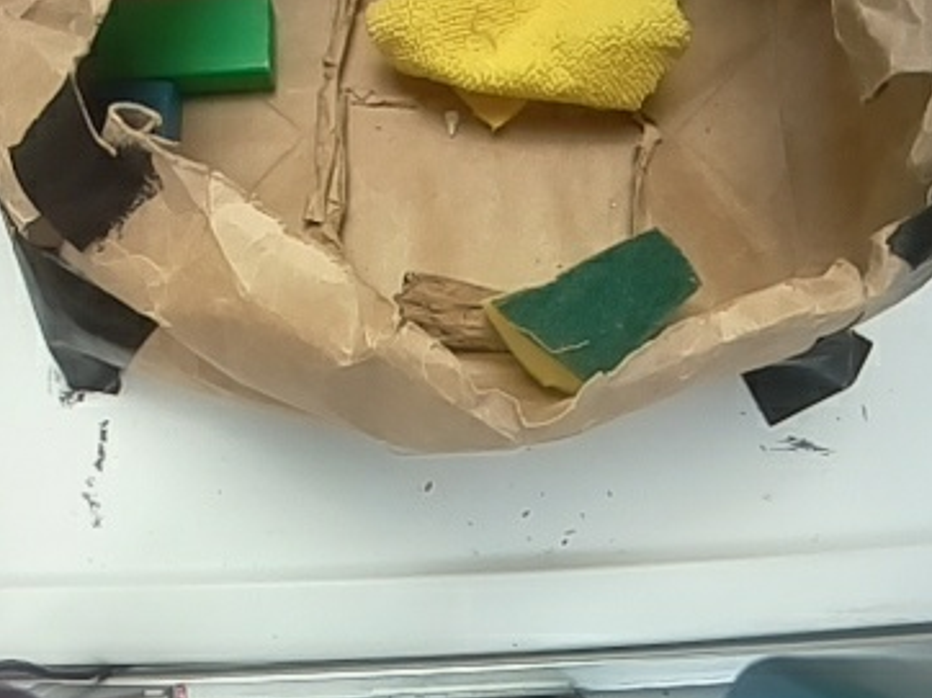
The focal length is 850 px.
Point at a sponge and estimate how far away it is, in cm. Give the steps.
Position in the image: (575, 325)
Opposite edges: (514, 354), (691, 266)
Span in pixels = sqrt((691 - 514)**2 + (354 - 266)**2) = 198 px
Physical span ~ 6.0 cm
Distance from the camera = focal length * physical span / span in pixels = 850 * 6.0 / 198 = 25.8 cm
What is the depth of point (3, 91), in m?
0.181
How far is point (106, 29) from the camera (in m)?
0.285
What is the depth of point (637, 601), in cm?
28.4
